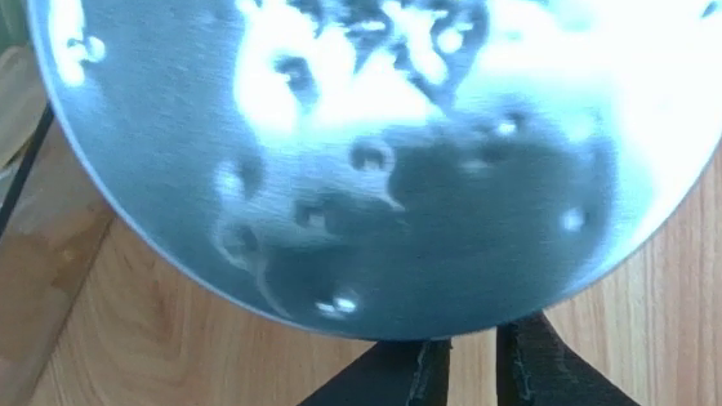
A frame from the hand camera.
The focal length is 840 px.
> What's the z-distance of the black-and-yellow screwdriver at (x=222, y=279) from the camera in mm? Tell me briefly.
I can't see the black-and-yellow screwdriver here.
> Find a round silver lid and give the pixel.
(x=393, y=14)
